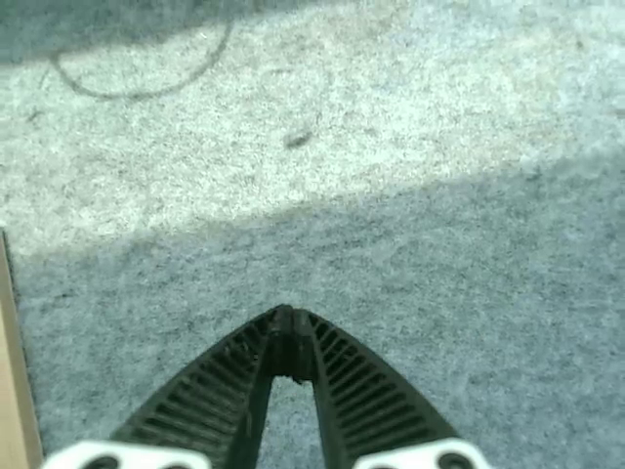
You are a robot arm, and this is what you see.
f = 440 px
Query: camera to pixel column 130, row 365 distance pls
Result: 0.170m
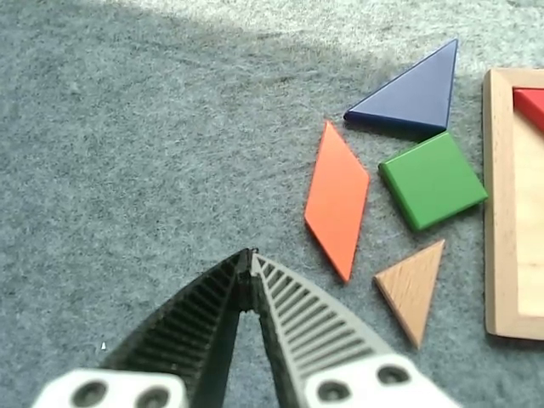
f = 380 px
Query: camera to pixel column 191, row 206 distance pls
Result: 0.188m
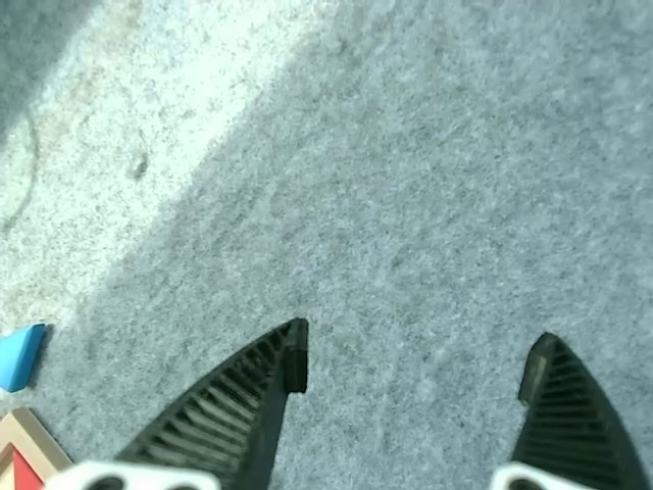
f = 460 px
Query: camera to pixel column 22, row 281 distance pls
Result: 0.222m
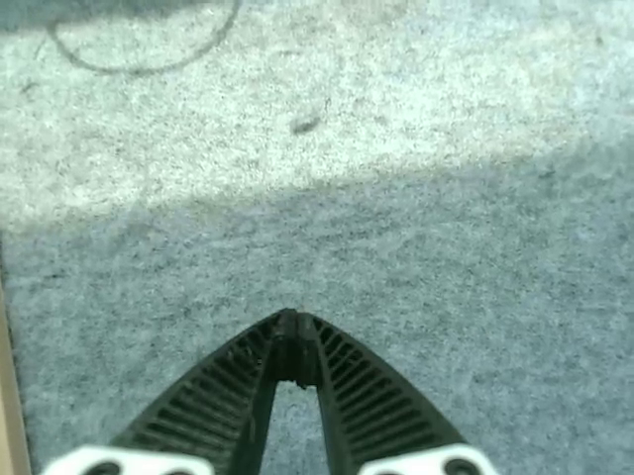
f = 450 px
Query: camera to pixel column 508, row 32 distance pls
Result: 0.206m
